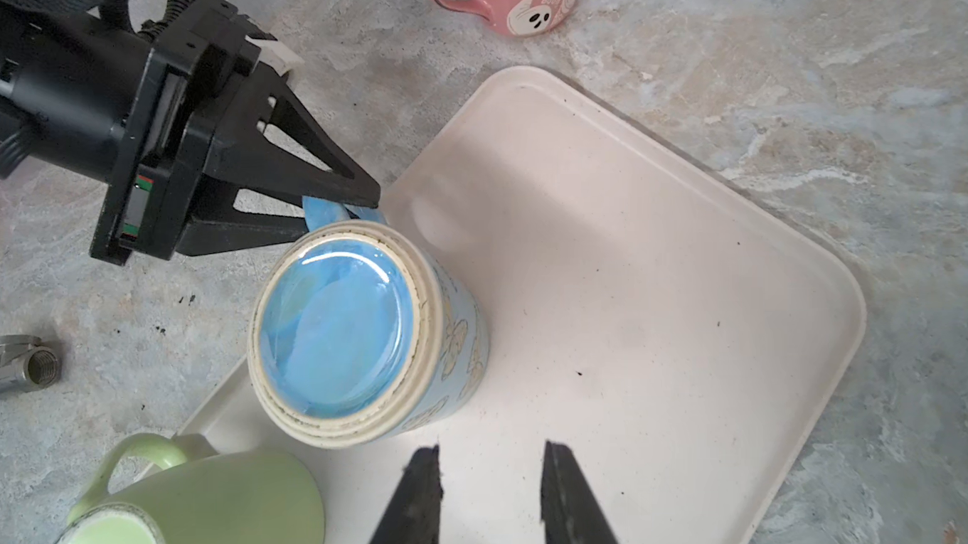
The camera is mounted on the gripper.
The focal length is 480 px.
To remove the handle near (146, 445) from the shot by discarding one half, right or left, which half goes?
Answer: left
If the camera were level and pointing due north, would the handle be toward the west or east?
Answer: west
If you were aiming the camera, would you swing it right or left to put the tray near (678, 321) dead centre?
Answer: right
